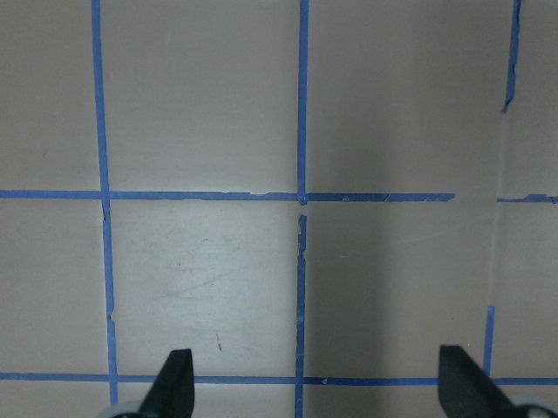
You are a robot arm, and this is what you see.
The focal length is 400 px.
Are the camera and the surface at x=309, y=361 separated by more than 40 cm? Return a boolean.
True
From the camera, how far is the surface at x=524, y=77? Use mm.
Estimated at 474 mm.
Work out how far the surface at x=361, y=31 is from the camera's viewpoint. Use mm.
About 468 mm.
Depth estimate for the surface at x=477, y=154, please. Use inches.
The depth is 19.1 in.
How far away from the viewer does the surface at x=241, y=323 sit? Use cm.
The camera is 51.3 cm from the surface at x=241, y=323.
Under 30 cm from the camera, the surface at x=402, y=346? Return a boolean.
False
